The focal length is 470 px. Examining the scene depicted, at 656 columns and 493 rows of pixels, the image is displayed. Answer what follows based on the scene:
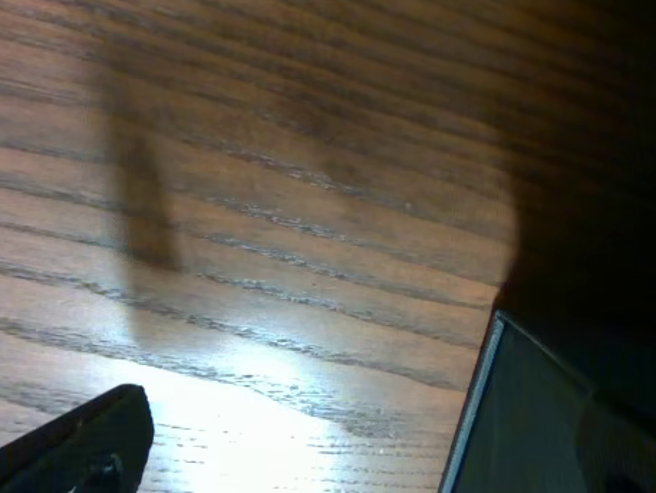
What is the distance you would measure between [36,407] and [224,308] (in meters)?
0.056

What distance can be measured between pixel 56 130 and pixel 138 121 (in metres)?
0.018

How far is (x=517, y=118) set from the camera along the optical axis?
4.84 inches

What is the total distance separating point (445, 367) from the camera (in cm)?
14.1

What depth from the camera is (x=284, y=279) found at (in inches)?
5.01

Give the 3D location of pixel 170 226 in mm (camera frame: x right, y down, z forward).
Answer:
(-39, -5, 120)

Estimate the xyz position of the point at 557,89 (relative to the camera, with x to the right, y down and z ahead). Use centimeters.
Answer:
(6.3, -4.3, 12.2)

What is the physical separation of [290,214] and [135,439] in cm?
6.1

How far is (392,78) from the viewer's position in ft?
0.382

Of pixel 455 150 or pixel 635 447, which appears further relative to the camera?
pixel 455 150

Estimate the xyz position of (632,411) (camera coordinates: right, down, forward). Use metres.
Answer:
(0.053, 0.029, 0.077)

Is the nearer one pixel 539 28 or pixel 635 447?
pixel 635 447

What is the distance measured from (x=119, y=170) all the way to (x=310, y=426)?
0.291ft

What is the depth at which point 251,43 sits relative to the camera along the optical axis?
11.0cm

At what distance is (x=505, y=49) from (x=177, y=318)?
11.1 cm

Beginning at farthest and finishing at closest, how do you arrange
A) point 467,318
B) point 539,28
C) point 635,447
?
point 467,318 → point 539,28 → point 635,447

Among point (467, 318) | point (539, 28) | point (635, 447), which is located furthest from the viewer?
point (467, 318)

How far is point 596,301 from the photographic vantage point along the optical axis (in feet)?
0.466

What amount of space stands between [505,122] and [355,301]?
6.4 cm

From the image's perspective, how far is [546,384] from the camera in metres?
0.109

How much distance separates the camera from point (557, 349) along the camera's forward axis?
113mm

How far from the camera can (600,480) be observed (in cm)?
8.3

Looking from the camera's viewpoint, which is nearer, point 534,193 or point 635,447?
point 635,447
